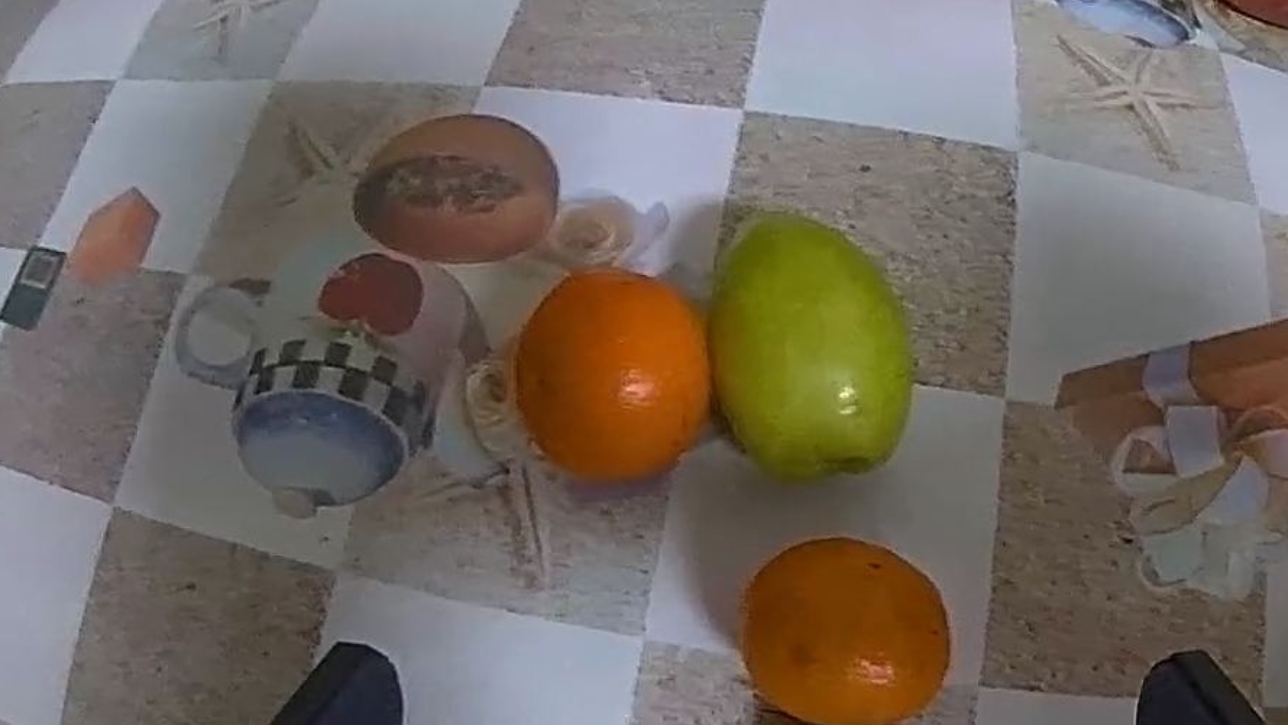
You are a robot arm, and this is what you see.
[request] Tell me if the green fruit at column 806, row 329 is wider than 2 in. Write 1 for yes and 0 for no.
[reply] 0
[request] Estimate how far from the lens the green fruit at column 806, row 329 is. Round it.
[reply] I'd say 6 in.
